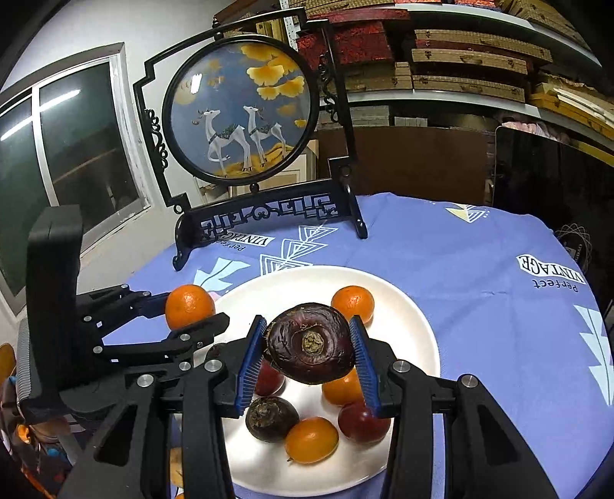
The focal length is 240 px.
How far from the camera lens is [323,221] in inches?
19.36

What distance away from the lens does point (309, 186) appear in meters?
0.43

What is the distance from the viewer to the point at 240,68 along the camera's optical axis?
0.30m

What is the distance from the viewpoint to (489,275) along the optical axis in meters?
0.26

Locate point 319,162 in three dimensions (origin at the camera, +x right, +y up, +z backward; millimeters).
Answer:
(56, 512, -1151)

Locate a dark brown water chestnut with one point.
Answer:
(312,343)

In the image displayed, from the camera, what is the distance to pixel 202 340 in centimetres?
14.0

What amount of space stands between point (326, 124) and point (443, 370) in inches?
47.77

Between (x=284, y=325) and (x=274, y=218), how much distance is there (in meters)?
0.39

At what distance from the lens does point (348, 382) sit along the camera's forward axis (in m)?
0.16

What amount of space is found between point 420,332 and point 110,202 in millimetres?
1500

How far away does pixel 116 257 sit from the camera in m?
0.97

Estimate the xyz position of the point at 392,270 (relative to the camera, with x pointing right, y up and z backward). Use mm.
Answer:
(118, -13, -319)

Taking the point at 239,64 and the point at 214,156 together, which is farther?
the point at 214,156

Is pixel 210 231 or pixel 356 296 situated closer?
pixel 356 296

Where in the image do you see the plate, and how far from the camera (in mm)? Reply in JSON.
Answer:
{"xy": [415, 319], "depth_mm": 207}

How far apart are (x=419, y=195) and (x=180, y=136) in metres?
0.97

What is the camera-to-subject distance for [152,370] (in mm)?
96

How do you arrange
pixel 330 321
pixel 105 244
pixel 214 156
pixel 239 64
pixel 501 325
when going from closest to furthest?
pixel 330 321, pixel 501 325, pixel 239 64, pixel 214 156, pixel 105 244
